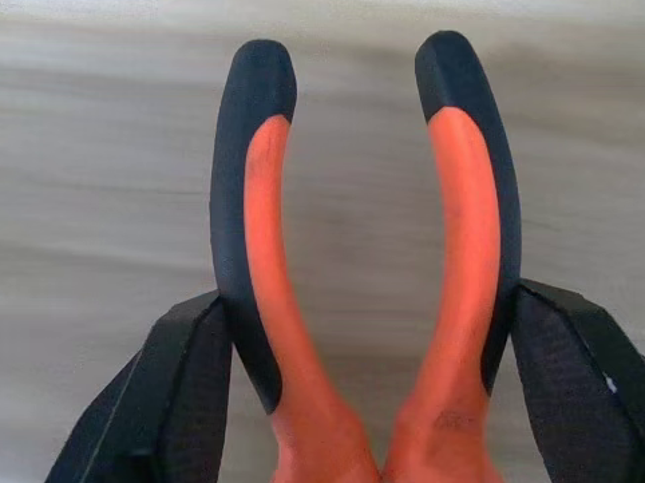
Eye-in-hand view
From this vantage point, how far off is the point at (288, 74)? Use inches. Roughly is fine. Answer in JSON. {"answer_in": 4}
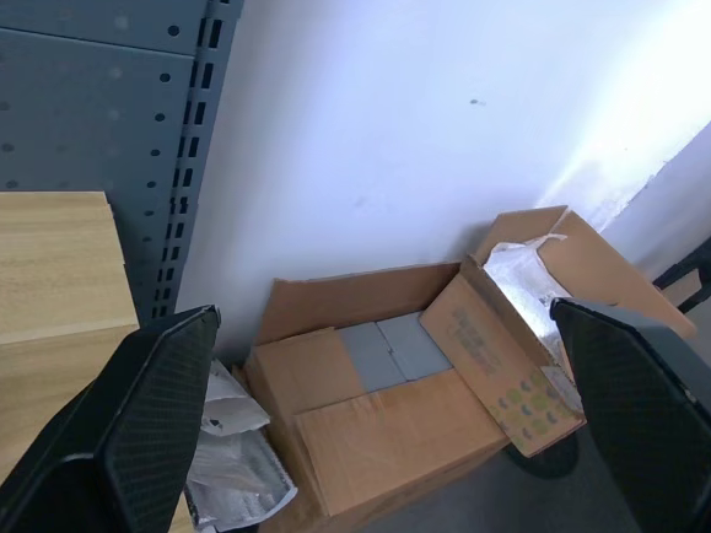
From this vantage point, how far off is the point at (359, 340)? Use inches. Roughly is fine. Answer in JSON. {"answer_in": 35}
